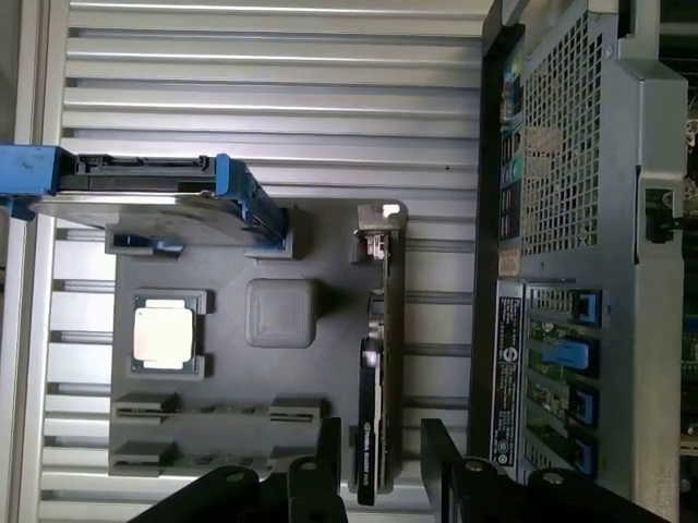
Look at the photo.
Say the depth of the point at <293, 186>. around 13.0 inches
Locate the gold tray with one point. I don't see any gold tray in this image.
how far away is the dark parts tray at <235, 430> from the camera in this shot around 12.1 inches
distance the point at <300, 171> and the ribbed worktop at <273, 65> around 3.4 inches
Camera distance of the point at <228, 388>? around 12.4 inches
